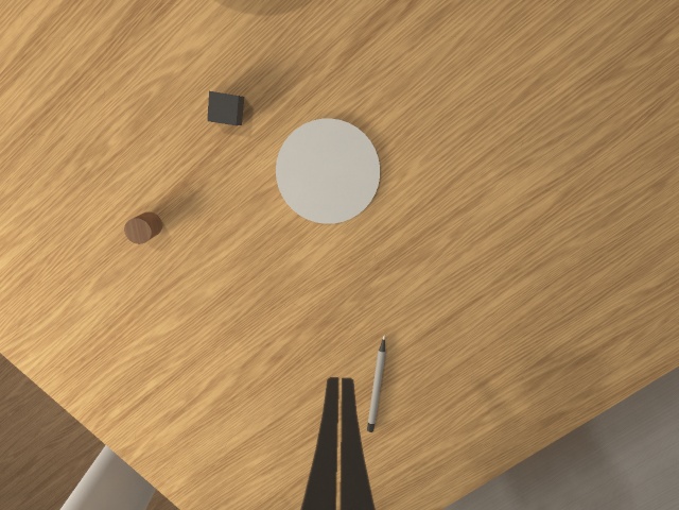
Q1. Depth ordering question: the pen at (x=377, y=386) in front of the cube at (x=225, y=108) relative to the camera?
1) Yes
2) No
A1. 2

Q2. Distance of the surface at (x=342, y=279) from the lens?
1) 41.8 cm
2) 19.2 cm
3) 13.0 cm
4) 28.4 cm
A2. 1

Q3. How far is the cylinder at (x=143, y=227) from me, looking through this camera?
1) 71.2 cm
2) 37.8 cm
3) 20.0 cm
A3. 2

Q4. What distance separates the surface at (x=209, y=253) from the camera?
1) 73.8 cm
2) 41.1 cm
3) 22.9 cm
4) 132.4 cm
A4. 2

